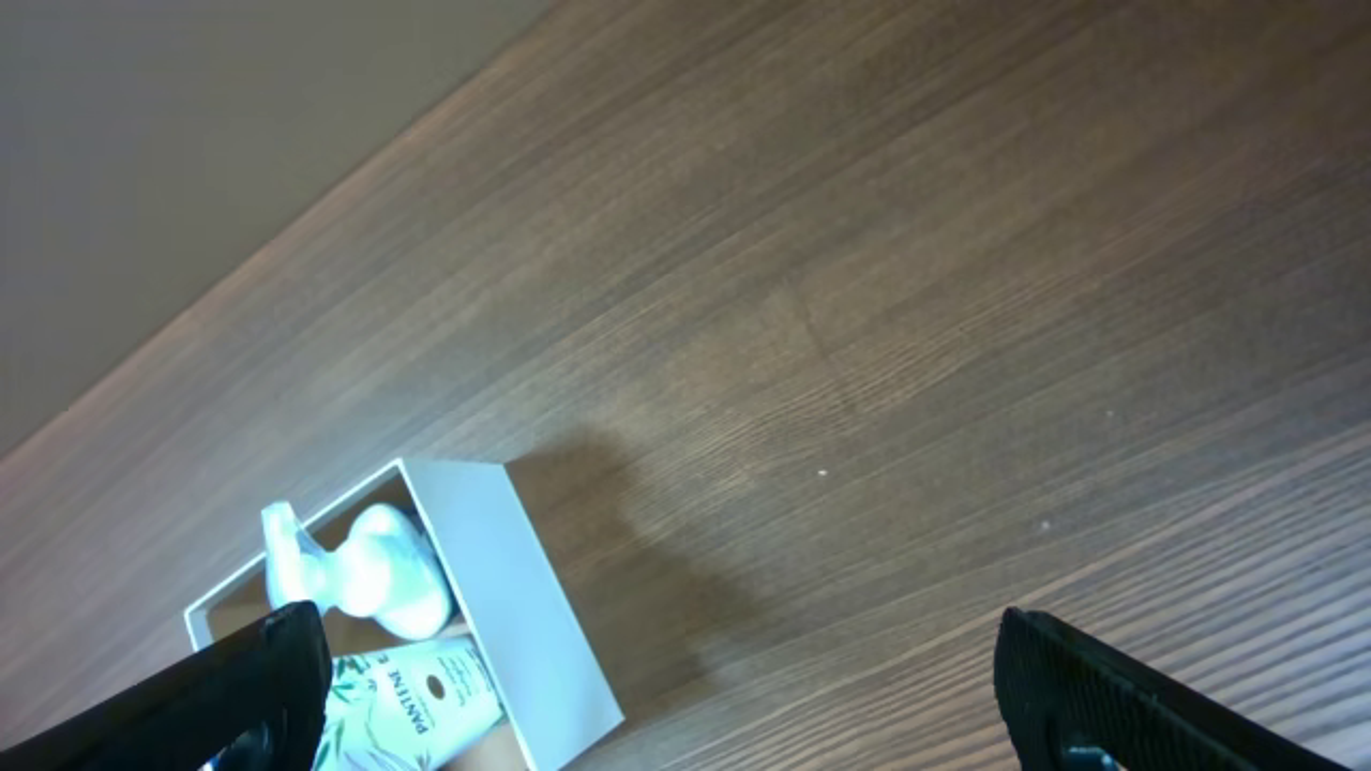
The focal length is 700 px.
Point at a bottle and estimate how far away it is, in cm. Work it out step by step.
Pixel: (373, 579)
Edge pixels: (266, 571), (440, 571)
Span in the image = 440 - 266 = 174 px
Physical span ≈ 8.3 cm
Depth = focal length × physical span / span in the image = 700 × 8.3 / 174 = 33.4 cm
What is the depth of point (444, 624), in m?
0.372
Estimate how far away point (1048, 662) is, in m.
0.083
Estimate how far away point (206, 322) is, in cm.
60.2
